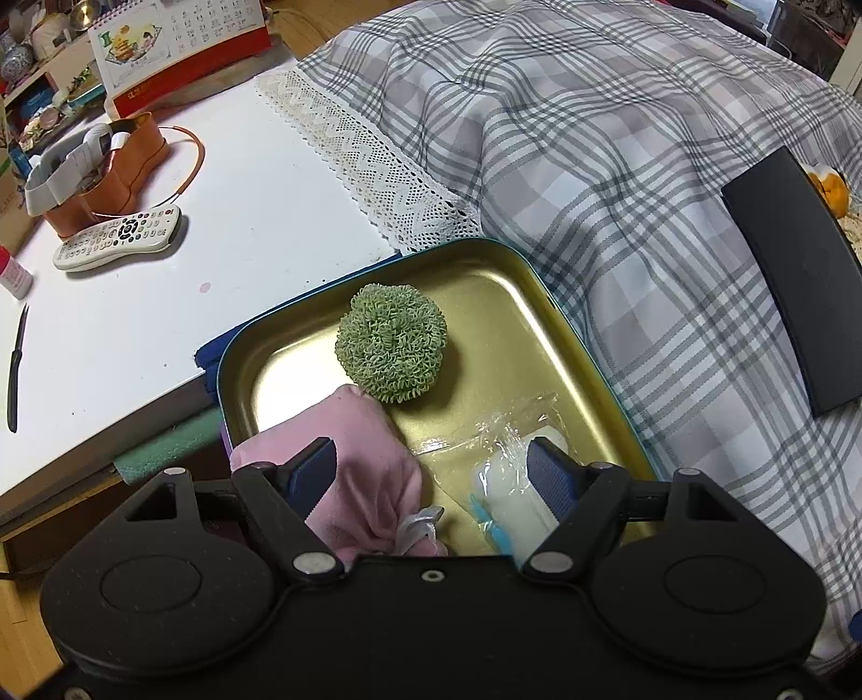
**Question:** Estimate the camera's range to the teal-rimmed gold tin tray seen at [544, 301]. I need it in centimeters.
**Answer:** I'd estimate 23.2 cm.

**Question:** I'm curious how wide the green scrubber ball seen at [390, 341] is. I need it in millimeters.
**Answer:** Just about 58 mm.

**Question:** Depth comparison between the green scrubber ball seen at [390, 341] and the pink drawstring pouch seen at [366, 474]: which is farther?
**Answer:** My answer is the green scrubber ball.

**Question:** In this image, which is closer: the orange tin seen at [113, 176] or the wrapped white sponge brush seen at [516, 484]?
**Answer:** Should be the wrapped white sponge brush.

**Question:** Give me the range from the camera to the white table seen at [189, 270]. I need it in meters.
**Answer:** I'd say 0.288 m.

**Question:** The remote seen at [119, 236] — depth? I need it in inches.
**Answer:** I'd estimate 10.9 in.

